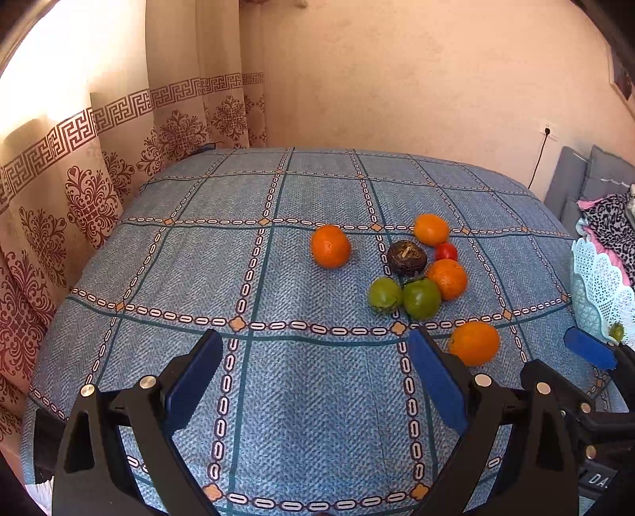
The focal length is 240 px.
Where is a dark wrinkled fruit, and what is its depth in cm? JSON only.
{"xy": [406, 258], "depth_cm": 21.3}
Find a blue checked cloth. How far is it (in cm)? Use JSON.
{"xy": [316, 412], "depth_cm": 13.6}
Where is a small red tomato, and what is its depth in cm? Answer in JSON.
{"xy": [444, 251], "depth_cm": 22.1}
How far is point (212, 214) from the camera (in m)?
0.28
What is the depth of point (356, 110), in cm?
91.3
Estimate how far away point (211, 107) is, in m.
0.56
